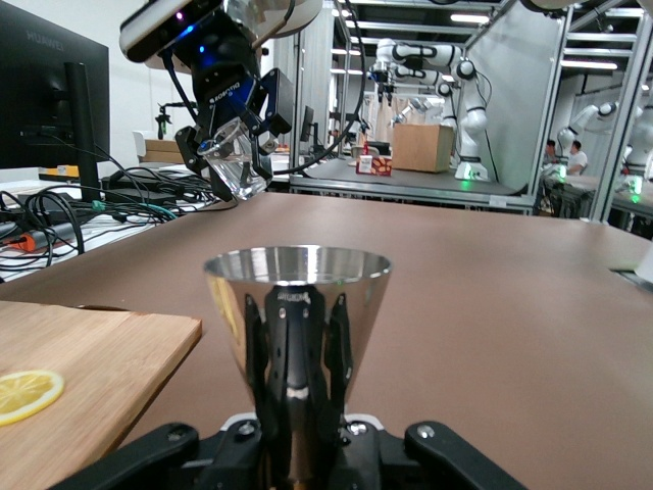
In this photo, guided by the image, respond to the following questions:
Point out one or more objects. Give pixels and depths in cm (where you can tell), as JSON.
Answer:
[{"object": "glass", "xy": [237, 162]}, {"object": "metal cup", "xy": [296, 305], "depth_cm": 9.4}]

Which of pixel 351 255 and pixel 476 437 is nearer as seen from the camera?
pixel 351 255

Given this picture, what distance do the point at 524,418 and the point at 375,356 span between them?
140mm

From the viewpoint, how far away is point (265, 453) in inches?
4.32

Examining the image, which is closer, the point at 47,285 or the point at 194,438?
the point at 194,438

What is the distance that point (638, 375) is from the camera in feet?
1.294

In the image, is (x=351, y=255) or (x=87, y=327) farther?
(x=87, y=327)

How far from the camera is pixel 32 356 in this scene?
0.327 metres

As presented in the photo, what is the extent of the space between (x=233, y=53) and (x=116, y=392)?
1.050 ft

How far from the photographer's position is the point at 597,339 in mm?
467

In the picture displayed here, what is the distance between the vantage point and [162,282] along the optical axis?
549 mm

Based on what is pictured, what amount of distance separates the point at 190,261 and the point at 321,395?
58.2 centimetres

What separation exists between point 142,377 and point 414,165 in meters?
2.785

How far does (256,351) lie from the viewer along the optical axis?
0.323ft

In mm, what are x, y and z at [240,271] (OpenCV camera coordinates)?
(-28, 7, 122)

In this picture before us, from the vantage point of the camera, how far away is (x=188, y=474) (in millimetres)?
93

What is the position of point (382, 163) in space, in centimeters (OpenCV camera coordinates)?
(32.5, -53.2, 246.6)

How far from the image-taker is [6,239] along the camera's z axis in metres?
0.627
